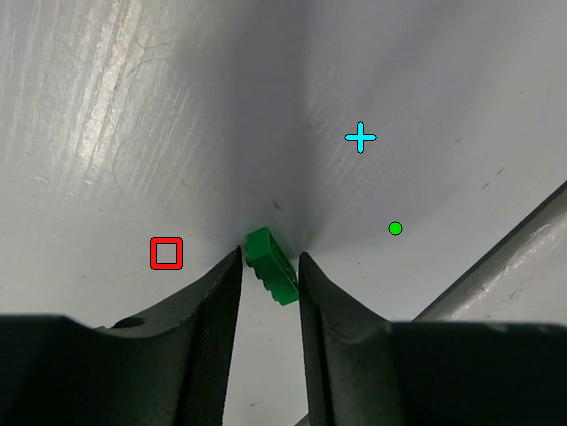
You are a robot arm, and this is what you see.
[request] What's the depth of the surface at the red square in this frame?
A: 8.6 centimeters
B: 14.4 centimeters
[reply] B
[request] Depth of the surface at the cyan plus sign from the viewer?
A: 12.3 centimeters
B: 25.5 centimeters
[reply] A
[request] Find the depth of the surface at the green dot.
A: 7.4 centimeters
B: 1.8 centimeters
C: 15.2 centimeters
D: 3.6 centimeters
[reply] C
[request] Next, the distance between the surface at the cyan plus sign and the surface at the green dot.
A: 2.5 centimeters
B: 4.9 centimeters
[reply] B
